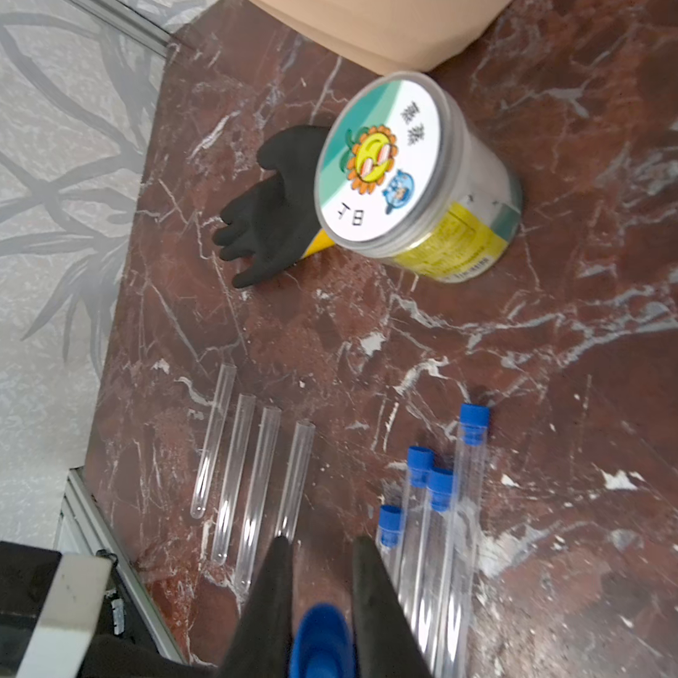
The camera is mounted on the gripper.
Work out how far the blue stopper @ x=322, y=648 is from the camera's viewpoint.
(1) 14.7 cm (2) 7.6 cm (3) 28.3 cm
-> (2)
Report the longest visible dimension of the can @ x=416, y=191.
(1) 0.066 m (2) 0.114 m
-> (2)
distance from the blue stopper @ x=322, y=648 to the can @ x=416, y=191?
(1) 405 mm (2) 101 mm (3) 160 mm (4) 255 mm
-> (3)
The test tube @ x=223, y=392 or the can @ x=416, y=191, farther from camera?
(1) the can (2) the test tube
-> (2)
